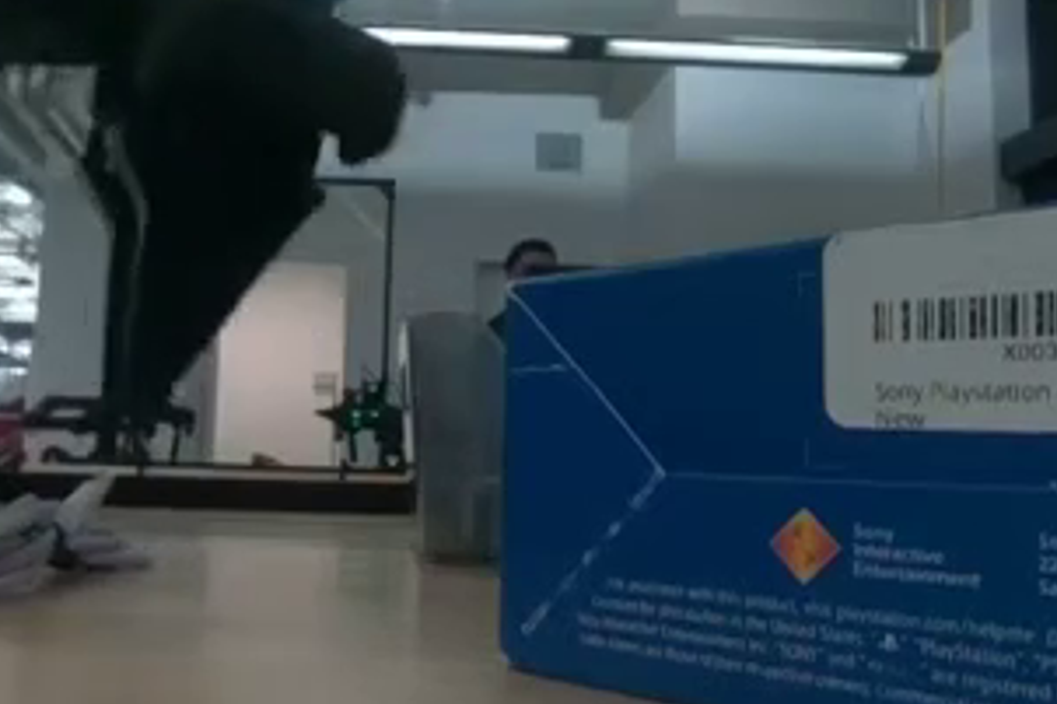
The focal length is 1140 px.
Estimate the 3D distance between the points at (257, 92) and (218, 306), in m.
0.080
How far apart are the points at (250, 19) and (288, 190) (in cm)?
5.8
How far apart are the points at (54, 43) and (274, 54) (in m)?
0.105
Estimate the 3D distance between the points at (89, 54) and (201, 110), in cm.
6.7
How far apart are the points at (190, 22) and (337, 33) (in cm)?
3.5
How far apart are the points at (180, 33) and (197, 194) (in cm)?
7.0
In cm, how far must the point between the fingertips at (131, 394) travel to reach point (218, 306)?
4.3
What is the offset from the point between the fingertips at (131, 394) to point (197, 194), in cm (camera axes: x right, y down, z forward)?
2.3, -5.7, -2.3
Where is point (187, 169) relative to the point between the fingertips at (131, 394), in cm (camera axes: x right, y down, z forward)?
2.2, -6.3, -3.1
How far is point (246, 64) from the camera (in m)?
0.262
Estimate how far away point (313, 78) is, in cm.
26.7
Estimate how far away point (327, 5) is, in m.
0.351
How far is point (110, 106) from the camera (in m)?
0.396
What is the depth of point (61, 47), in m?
0.343
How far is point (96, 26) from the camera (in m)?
0.318
